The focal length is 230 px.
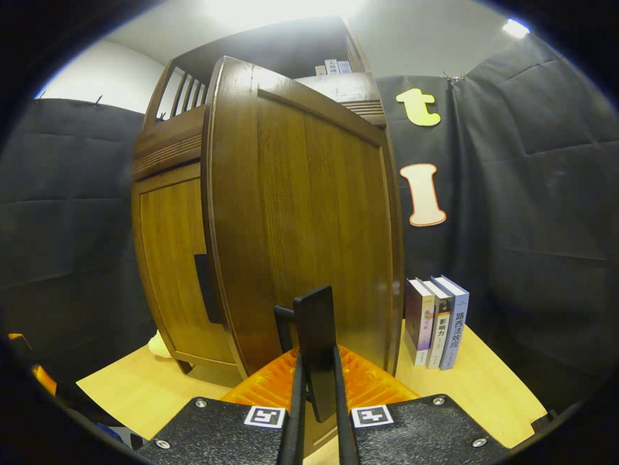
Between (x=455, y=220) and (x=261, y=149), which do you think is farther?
(x=455, y=220)

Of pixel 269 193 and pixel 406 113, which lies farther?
pixel 406 113

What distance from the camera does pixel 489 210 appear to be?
0.667 m

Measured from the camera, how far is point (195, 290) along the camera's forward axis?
396mm

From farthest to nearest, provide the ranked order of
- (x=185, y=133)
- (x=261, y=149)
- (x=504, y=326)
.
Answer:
1. (x=504, y=326)
2. (x=185, y=133)
3. (x=261, y=149)

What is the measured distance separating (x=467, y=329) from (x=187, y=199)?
0.894 m

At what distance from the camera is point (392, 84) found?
929 mm

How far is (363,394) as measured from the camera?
0.236 ft

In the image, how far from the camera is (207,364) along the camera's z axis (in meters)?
0.417

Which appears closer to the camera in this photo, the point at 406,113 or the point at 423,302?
the point at 423,302

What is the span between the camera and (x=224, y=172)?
5.02 inches

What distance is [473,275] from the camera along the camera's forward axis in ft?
2.488

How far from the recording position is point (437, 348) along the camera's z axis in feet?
1.413

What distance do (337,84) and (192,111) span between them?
0.311m

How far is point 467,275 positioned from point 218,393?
3.426 feet

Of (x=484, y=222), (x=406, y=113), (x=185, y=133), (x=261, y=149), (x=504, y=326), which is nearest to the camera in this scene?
(x=261, y=149)

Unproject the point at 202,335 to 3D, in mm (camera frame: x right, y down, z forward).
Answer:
(-237, 249, 407)

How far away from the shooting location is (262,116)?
0.481 ft

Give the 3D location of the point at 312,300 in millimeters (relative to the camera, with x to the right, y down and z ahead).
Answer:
(1, 42, 119)

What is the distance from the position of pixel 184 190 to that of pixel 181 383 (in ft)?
1.896

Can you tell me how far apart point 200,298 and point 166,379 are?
393 mm

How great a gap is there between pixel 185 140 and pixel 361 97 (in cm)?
35.2

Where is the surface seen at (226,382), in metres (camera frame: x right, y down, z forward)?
(-0.230, 0.448, 0.450)
